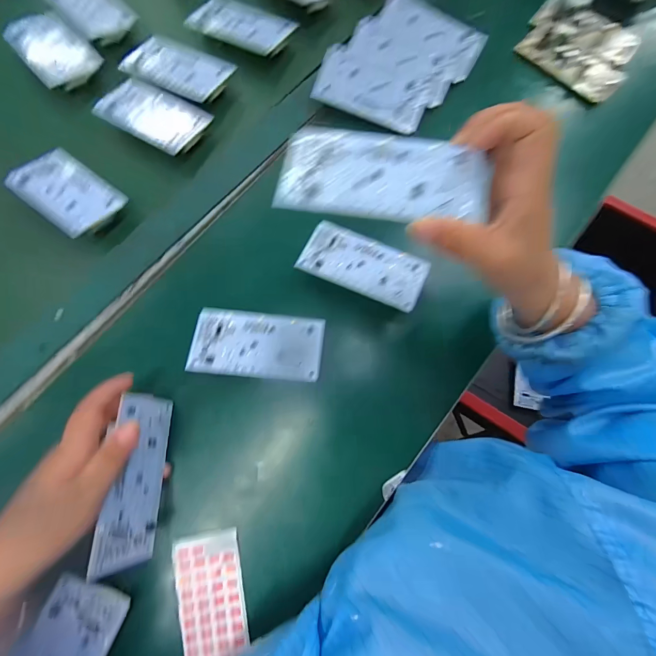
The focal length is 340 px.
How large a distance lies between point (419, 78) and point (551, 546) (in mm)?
438

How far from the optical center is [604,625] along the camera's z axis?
0.137 meters

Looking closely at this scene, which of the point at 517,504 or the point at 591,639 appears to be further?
the point at 517,504

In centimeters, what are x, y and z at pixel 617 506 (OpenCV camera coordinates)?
(15.0, 9.2, 17.4)

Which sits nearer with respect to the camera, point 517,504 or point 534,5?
point 517,504

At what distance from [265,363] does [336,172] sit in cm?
16.6

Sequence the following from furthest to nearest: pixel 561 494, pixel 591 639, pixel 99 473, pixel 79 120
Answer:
pixel 79 120, pixel 99 473, pixel 561 494, pixel 591 639

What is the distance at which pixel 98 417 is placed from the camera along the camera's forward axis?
0.239 meters

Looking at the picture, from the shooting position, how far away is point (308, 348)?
30.1cm

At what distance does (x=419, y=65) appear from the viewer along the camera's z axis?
1.231 feet

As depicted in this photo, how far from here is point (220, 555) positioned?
0.279m

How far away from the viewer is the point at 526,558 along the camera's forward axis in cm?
17.1

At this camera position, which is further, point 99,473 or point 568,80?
point 568,80

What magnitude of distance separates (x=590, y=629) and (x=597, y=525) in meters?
0.051

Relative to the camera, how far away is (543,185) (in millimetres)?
184

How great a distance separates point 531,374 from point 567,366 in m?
0.026

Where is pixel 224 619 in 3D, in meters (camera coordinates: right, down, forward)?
(-0.082, 0.231, 0.268)

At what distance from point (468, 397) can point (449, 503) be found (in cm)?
27.8

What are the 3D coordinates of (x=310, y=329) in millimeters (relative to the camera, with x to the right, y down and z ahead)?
(-16, 2, 306)

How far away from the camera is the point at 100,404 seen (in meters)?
0.243

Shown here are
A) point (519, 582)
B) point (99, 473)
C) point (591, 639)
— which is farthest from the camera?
point (99, 473)

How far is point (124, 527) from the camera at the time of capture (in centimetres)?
24.2

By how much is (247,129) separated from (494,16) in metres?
0.326
